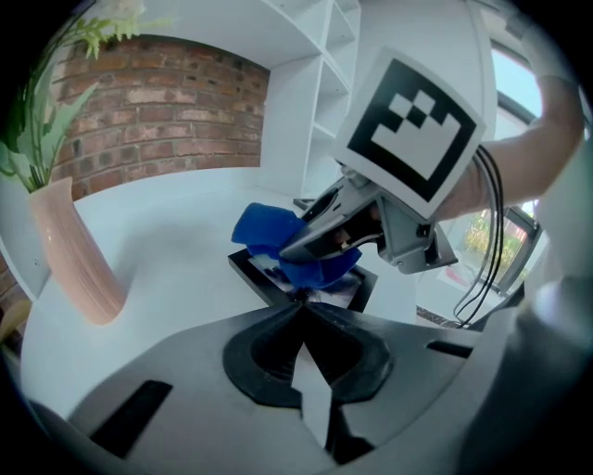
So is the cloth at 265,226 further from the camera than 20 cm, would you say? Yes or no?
no
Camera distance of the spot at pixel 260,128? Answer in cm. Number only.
54
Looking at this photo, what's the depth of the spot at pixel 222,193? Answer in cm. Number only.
42
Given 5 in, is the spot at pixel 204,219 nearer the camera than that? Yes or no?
no
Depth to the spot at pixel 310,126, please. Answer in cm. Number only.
36
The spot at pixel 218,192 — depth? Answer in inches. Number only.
17
